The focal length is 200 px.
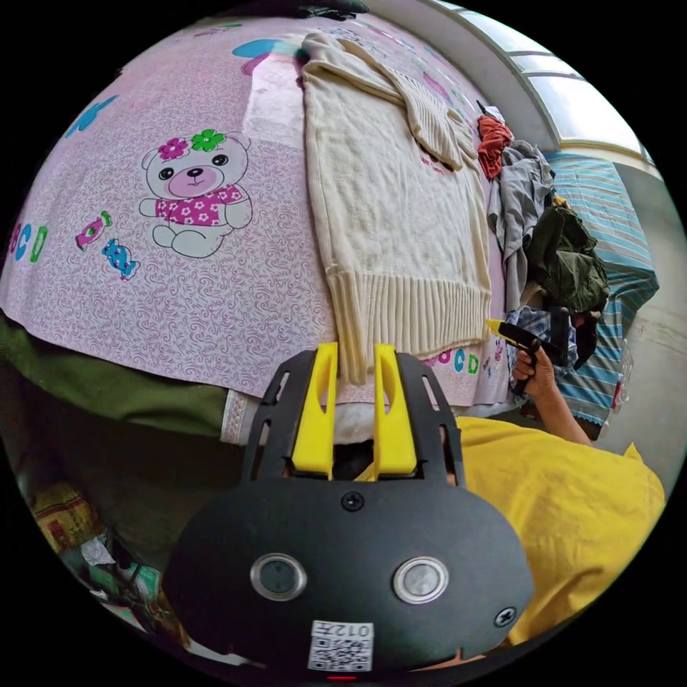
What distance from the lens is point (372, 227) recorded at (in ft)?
0.622

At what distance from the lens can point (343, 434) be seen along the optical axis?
0.778 feet

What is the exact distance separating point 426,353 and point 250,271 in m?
0.244

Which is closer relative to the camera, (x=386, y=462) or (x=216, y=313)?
(x=386, y=462)

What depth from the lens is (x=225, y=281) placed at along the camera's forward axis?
14.4 centimetres

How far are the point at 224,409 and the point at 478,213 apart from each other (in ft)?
1.876

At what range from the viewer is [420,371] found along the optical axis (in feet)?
0.324

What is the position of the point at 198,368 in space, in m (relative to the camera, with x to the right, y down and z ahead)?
(-0.125, 0.016, 0.142)

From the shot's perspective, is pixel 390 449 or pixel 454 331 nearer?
pixel 390 449

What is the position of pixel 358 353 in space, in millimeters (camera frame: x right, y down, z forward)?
(11, 3, 184)

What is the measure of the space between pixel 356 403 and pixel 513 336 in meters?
0.320

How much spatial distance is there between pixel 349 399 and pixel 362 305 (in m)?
0.105

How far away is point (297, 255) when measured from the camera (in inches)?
6.43

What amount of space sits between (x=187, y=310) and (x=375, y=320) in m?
0.180

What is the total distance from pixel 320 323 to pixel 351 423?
0.129 metres

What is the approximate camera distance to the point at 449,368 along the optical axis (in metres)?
0.331

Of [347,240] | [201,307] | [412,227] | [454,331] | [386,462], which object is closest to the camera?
[386,462]

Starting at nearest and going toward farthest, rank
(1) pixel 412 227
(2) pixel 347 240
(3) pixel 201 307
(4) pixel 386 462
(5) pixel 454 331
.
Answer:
(4) pixel 386 462 < (3) pixel 201 307 < (2) pixel 347 240 < (1) pixel 412 227 < (5) pixel 454 331

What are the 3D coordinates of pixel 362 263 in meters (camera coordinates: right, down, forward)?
(0.016, -0.086, 0.189)

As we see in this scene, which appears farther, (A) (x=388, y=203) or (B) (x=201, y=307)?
(A) (x=388, y=203)

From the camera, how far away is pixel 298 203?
0.158 m

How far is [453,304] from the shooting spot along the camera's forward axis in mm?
294

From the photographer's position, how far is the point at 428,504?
4.4 centimetres
